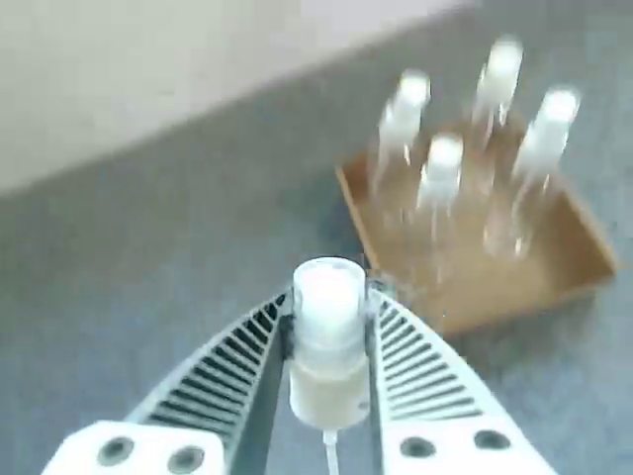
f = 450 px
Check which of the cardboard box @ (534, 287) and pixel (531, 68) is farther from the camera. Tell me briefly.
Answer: It would be pixel (531, 68).
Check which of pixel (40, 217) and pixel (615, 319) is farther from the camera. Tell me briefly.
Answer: It would be pixel (40, 217).
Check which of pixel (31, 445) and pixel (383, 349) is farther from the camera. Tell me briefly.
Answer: It would be pixel (31, 445).
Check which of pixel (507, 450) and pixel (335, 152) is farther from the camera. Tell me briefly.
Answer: It would be pixel (335, 152).
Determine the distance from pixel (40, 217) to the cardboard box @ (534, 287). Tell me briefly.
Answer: The distance is about 46.4 centimetres.
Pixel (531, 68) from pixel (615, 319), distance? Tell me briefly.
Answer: Roughly 24.8 centimetres.
